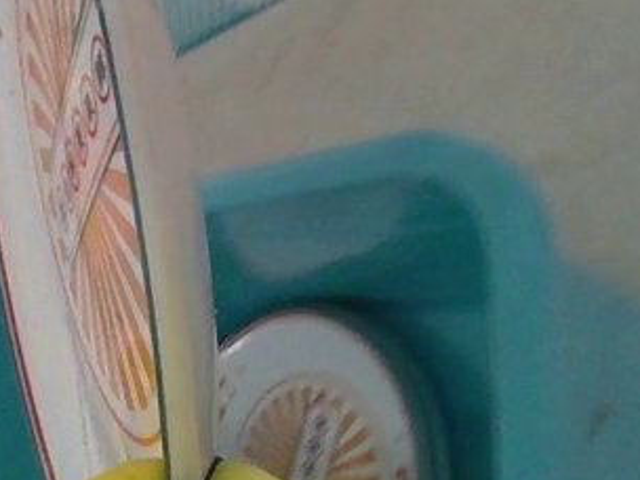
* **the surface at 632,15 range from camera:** 43 cm.
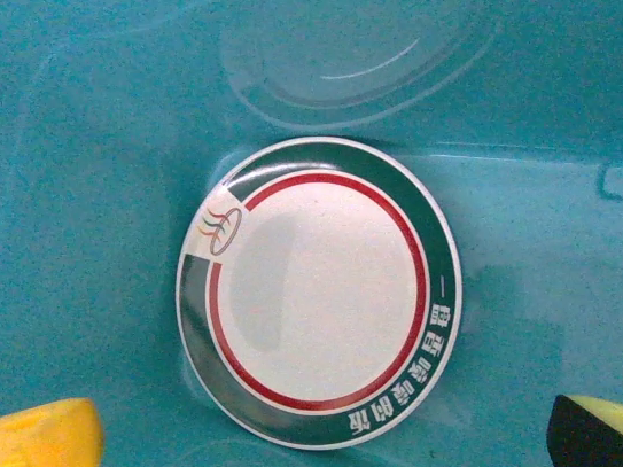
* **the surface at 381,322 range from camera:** 24 cm.
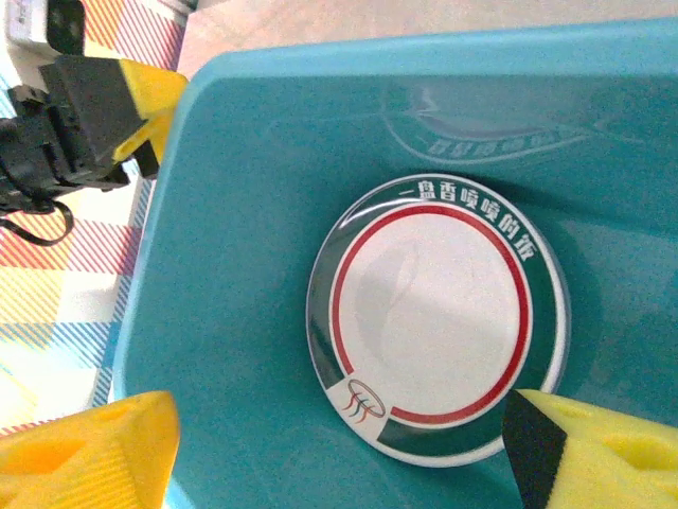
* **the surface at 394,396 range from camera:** 28 cm.
